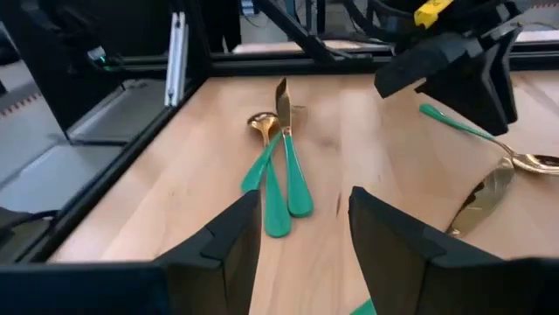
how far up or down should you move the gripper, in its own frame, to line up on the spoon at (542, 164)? 38 mm down
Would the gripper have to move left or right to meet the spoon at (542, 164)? right
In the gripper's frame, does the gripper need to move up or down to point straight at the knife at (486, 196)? down
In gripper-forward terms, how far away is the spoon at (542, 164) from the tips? 138 mm
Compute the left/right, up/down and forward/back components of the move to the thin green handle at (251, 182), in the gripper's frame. 36 mm to the left; 62 mm down; 153 mm forward
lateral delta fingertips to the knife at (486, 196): 160 mm to the right
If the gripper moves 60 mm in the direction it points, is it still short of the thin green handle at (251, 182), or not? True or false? true
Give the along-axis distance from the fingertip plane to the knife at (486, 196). 109 mm
